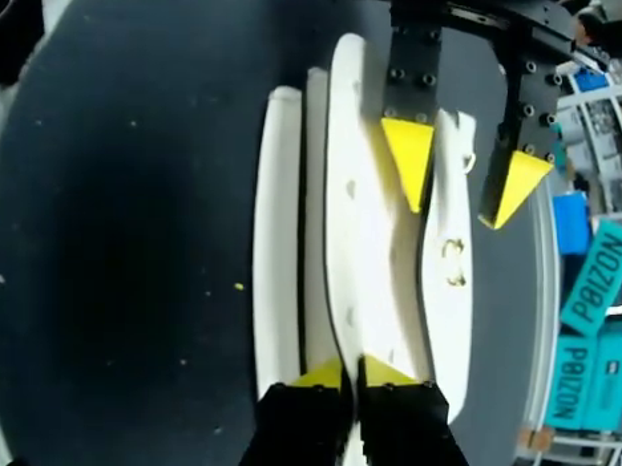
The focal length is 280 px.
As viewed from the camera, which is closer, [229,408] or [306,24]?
[229,408]

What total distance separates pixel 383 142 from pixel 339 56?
4.6cm

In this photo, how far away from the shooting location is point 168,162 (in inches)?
4.73

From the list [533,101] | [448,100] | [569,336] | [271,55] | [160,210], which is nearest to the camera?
[533,101]

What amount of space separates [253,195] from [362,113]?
0.220ft

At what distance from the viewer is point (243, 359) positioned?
127 millimetres

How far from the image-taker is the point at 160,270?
0.11 meters

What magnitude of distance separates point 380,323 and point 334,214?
0.05 metres

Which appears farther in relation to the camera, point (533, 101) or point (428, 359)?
point (428, 359)

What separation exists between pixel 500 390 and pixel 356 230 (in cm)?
37.4

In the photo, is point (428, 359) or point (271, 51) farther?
point (271, 51)

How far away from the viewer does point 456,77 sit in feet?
1.00

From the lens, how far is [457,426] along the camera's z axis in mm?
219

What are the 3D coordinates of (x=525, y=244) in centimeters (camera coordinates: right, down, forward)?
(35.9, 1.5, 37.6)

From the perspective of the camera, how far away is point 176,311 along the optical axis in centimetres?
11.4

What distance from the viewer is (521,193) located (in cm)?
9.3

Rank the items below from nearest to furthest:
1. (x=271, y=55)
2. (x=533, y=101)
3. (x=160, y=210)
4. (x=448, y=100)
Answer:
1. (x=533, y=101)
2. (x=160, y=210)
3. (x=271, y=55)
4. (x=448, y=100)

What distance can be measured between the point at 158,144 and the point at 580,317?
0.99 metres

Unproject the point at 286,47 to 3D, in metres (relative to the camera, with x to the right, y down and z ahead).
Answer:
(-0.021, -0.127, 0.163)

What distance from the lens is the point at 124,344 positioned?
0.10m

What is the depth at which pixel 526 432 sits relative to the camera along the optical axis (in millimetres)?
586

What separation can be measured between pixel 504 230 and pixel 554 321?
604 mm

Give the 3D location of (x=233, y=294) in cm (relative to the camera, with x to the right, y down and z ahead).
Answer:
(-3.8, 2.9, 13.0)
